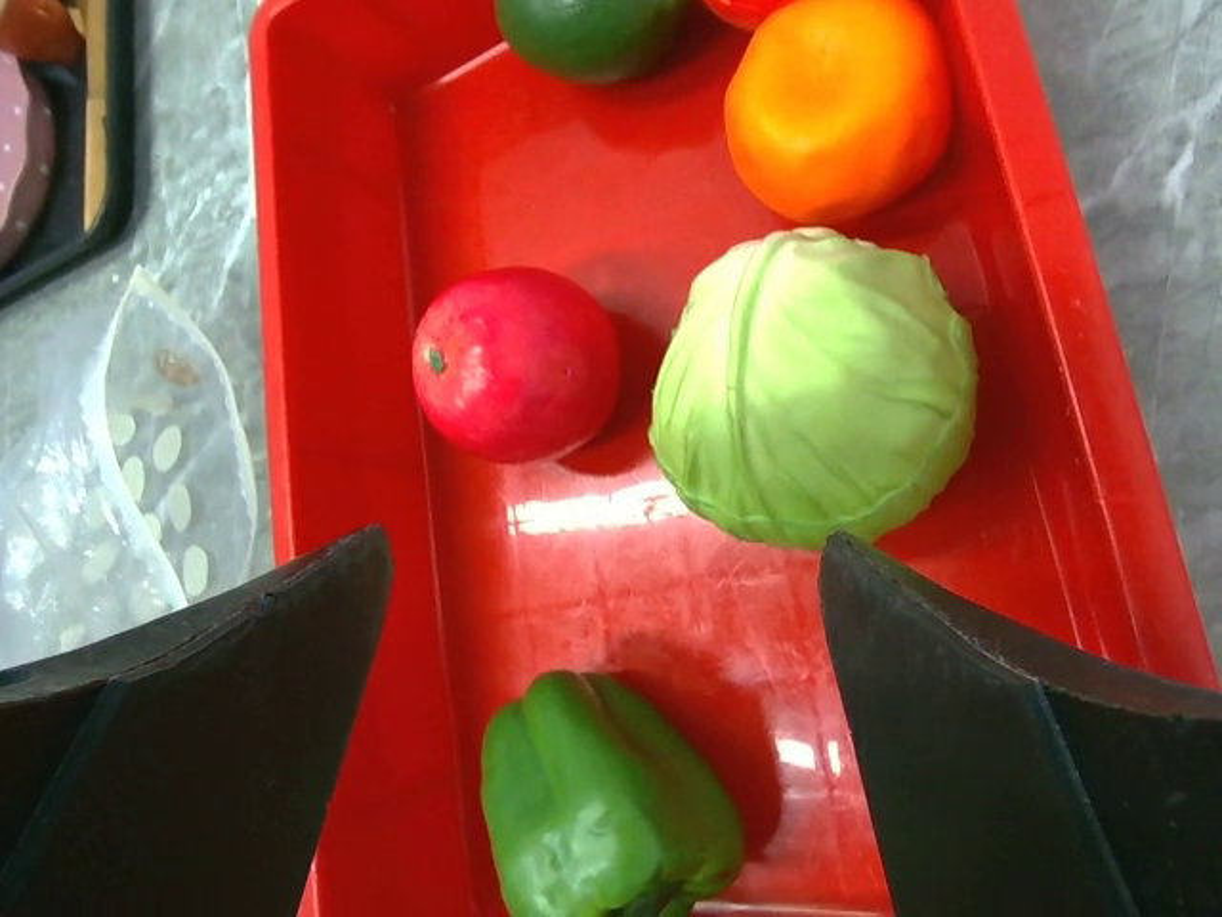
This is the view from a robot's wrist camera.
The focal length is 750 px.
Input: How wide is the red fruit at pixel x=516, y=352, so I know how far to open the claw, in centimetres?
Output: 7.7
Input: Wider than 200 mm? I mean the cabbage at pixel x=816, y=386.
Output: no
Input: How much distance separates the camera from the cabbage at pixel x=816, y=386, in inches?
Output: 7.8
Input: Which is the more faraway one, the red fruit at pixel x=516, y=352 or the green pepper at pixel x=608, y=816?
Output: red fruit
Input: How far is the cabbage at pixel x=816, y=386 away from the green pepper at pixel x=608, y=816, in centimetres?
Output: 14.3
